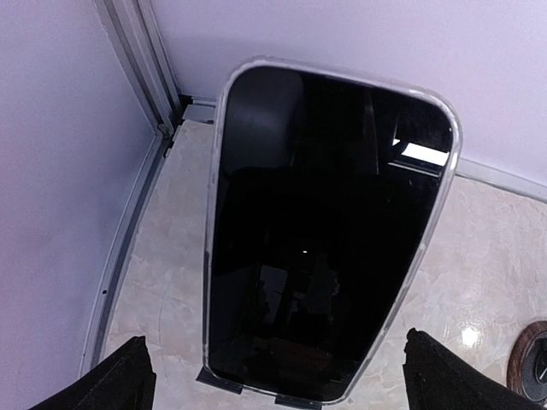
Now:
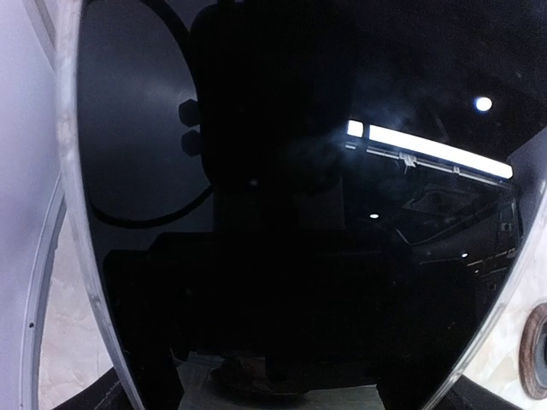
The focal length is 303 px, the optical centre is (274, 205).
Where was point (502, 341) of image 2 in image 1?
[491, 348]
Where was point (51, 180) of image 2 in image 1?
[131, 181]
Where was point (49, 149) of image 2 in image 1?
[131, 156]
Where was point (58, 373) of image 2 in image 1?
[126, 325]
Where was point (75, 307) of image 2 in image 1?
[148, 276]
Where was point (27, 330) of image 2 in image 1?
[100, 296]
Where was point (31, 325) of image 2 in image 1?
[104, 292]
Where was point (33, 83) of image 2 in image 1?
[121, 106]
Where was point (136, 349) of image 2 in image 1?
on the gripper
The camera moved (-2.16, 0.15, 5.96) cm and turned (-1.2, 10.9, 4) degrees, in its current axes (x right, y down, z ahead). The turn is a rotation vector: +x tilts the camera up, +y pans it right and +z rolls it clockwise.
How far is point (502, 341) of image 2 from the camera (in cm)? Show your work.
Match in image 1: (491, 348)
Lens distortion: too large to triangulate
Depth ≈ 17.6 cm
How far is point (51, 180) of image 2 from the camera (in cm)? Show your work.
Match in image 1: (131, 181)
Lens distortion: too large to triangulate
Depth ≈ 20.8 cm
